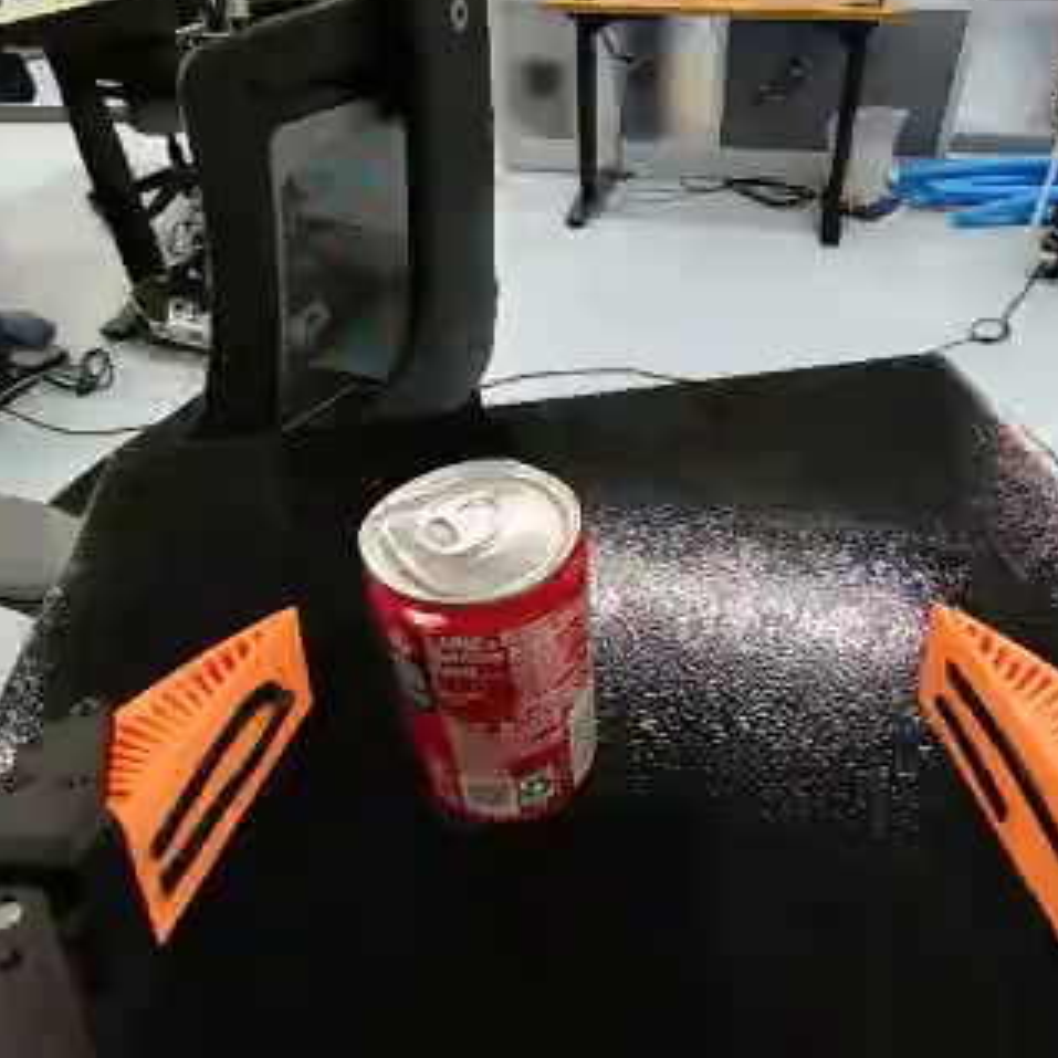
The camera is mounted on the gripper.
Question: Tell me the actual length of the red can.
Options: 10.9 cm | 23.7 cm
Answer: 10.9 cm

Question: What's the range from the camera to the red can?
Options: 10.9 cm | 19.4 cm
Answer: 19.4 cm

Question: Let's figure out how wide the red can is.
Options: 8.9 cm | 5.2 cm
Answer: 5.2 cm

